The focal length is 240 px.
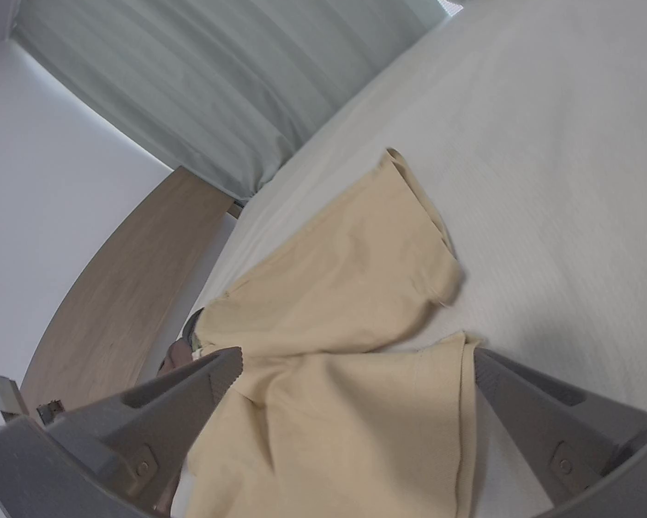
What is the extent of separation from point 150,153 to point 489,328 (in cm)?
166.7

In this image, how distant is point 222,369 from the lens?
0.284 feet

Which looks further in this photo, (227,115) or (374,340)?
(227,115)

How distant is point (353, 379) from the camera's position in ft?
0.489

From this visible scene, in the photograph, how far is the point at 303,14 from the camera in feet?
2.148

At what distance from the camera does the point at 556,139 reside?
0.346 feet

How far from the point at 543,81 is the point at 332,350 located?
0.984 feet

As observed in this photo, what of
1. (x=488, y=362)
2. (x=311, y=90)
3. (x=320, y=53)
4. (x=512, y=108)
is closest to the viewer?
(x=488, y=362)

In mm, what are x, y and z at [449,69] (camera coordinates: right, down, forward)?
(211, -325, 299)

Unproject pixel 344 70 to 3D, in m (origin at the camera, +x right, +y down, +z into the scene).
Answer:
(0.073, -0.788, 0.826)

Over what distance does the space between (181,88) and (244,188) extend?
0.633 metres

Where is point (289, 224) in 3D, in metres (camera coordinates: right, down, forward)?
(-0.071, -0.069, 0.485)

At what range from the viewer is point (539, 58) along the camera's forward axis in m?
0.138

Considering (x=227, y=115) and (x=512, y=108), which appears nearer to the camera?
(x=512, y=108)

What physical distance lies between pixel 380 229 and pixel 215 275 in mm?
814

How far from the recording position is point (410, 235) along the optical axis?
0.167m

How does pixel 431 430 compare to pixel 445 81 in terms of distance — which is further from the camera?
pixel 445 81

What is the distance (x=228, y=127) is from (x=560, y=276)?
52.67 inches

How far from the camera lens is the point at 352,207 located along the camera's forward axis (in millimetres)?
244

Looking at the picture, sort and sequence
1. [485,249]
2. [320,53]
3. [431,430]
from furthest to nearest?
[320,53]
[485,249]
[431,430]

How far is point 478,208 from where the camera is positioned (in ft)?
0.470

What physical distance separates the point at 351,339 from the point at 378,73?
108.4 cm

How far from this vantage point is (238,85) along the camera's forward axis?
90.4cm
